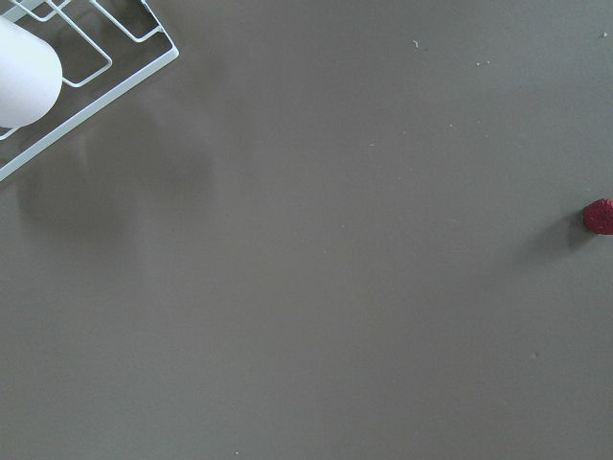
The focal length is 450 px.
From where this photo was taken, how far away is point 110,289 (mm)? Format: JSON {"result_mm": 410}
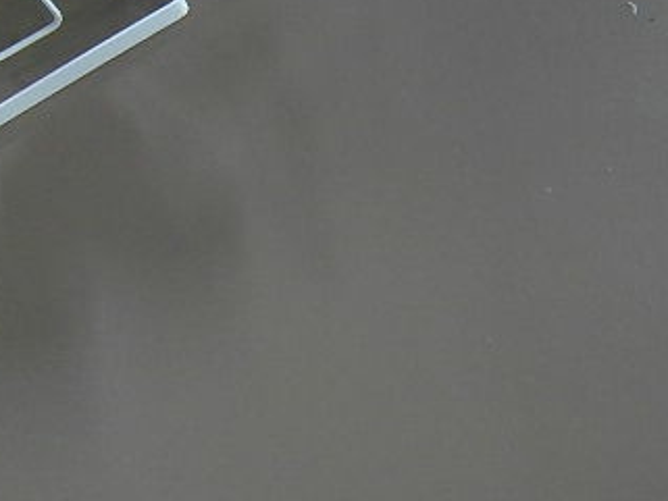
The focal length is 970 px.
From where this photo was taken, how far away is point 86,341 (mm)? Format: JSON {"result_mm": 476}
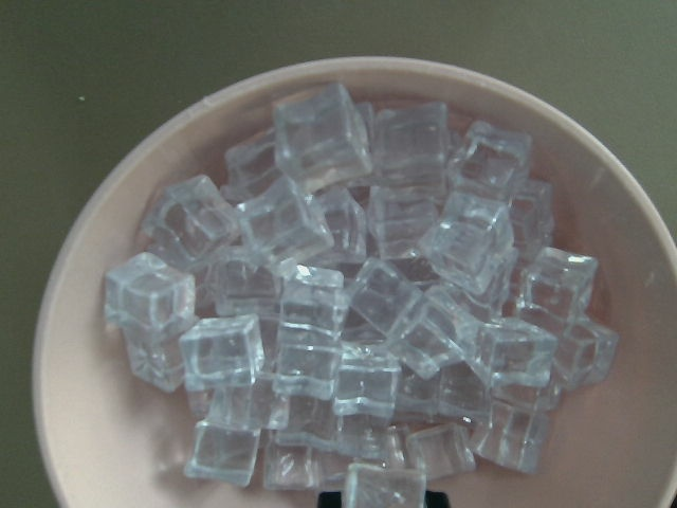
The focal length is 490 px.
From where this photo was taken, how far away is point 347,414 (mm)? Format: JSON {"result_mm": 188}
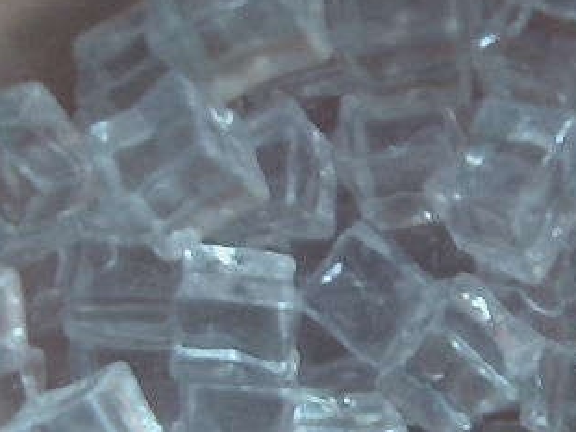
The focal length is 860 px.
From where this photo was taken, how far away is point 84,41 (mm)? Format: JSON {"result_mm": 169}
